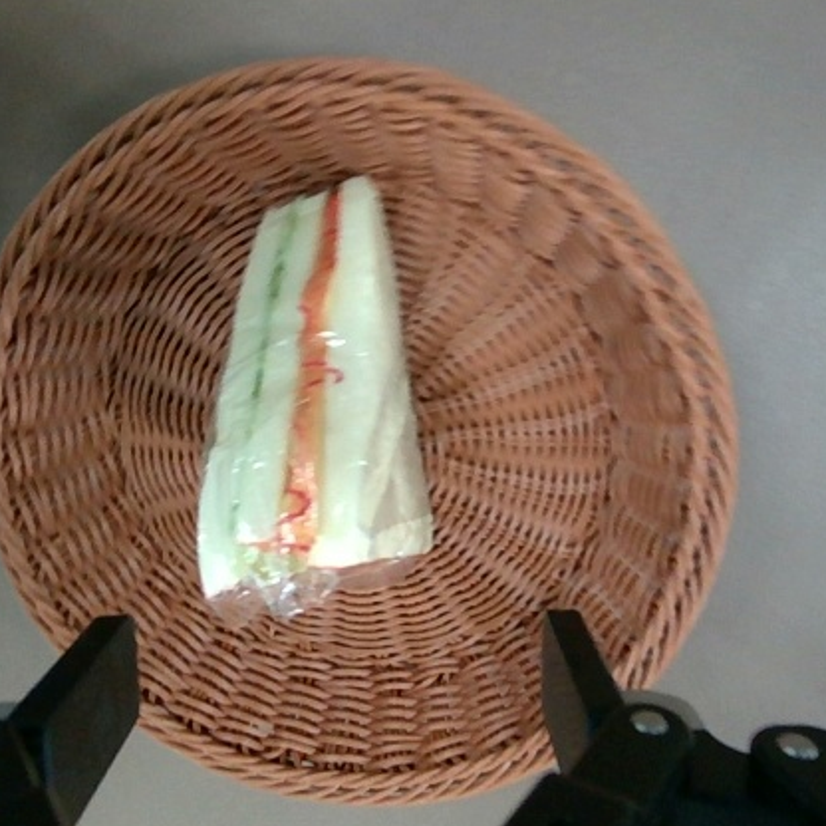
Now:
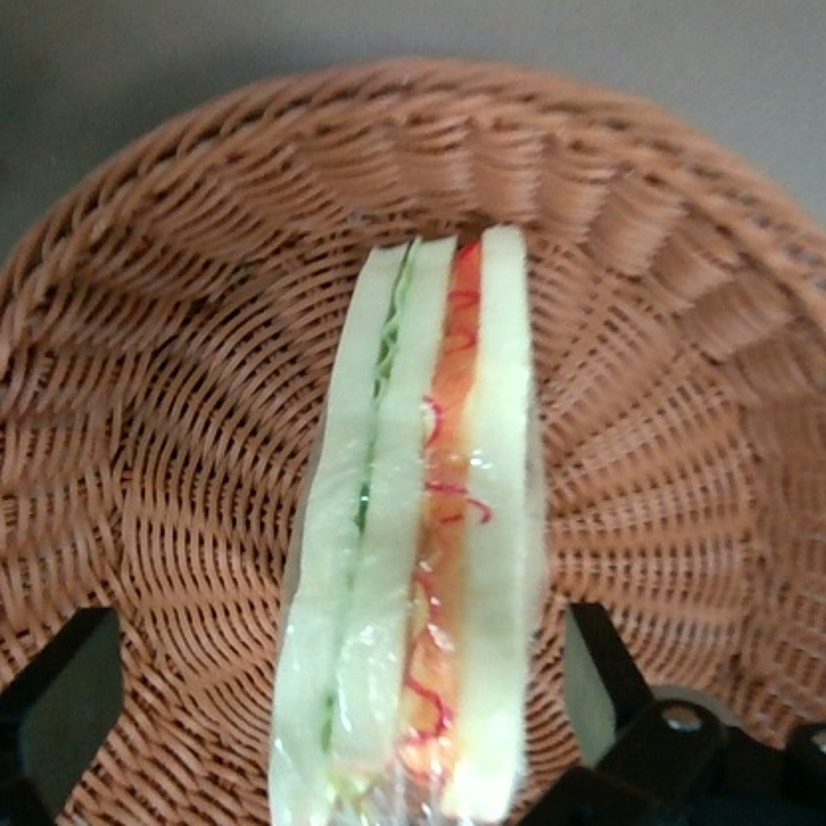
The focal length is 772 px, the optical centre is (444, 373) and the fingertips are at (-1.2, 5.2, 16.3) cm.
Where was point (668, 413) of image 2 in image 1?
[515, 307]
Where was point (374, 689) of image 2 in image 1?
[263, 495]
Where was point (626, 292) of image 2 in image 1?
[470, 216]
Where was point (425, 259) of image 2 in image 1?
[304, 210]
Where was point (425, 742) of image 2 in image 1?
[293, 519]
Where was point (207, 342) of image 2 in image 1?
[162, 300]
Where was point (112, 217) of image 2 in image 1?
[68, 209]
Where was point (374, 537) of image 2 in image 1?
[264, 401]
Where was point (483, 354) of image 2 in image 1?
[339, 269]
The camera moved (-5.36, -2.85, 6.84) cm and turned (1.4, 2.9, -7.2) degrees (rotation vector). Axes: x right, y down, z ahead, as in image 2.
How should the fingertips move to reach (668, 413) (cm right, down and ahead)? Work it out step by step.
Match in image 1: (515, 307)
Lens distortion: small
Corrected for the turn = (515, 307) rotated by (-1.4, -2.9, 7.2) degrees = (482, 333)
Shift in x = 482 - 668 = -186 px
Pixels from centre = 482 - 444 = 38 px
Depth = (focal length · move right - pixels from centre · move ahead) / shift = (772 · (-5.36) - 38 · 6.84) / (-186) = (-4137.92 - 259.92) / (-186) = -4397.84 / (-186) = 23.6 cm
Right of the camera = (x - centre x) · depth / focal length = (668 - 444) · 23.6 / 772 = 6.8 cm
Down from the camera = (y - centre y) · depth / focal length = (413 - 373) · 23.6 / 772 = 1.2 cm
Offset = (right, down, depth) - fingertips = (6.8, 1.2, 23.6) - (-1.2, 5.2, 16.3) = (8.0, -4.0, 7.3) cm
Between the fingers? no
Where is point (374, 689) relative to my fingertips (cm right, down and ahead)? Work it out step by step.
Match in image 1: (263, 495)
Lens distortion: small
Corrected for the turn = (263, 495) rotated by (-1.4, -2.9, 7.2) degrees = (205, 490)
Shift in y = 490 - 689 = -199 px
Pixels from centre = 490 - 373 = 117 px
Depth = (focal length · move down - pixels from centre · move ahead) / shift = (772 · (-2.85) - 117 · 6.84) / (-199) = (-2200.2 - 800.28) / (-199) = -3000.48 / (-199) = 15.1 cm
Right of the camera = (x - centre x) · depth / focal length = (374 - 444) · 15.1 / 772 = -1.4 cm
Down from the camera = (y - centre y) · depth / focal length = (689 - 373) · 15.1 / 772 = 6.2 cm
Offset = (right, down, depth) - fingertips = (-1.4, 6.2, 15.1) - (-1.2, 5.2, 16.3) = (-0.2, 1.0, -1.2) cm
Between the fingers? yes
